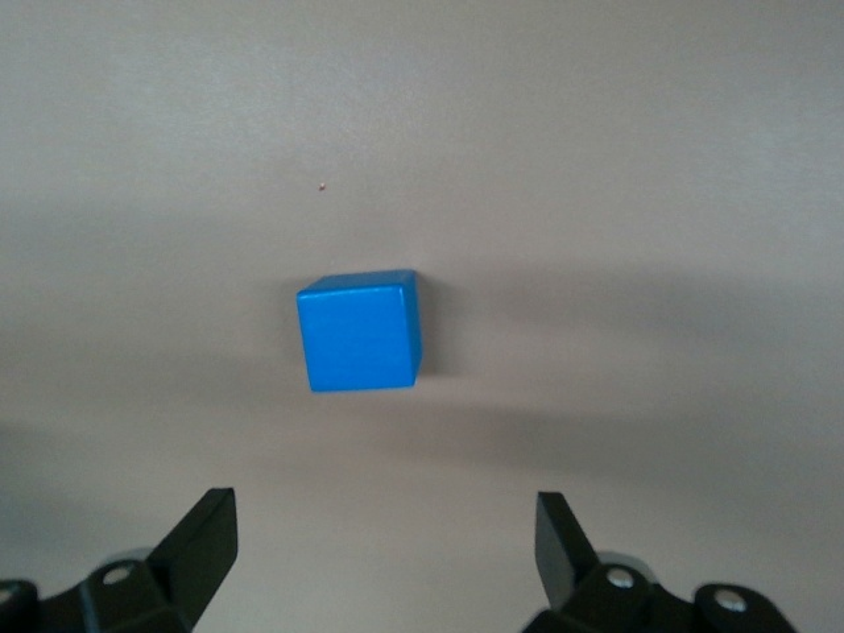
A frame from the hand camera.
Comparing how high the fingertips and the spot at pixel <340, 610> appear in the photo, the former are higher.
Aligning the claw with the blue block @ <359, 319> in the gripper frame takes 2 cm to the left and 5 cm up.
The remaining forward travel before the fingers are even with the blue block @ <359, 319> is 7 cm.
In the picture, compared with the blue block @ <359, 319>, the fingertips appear lower.
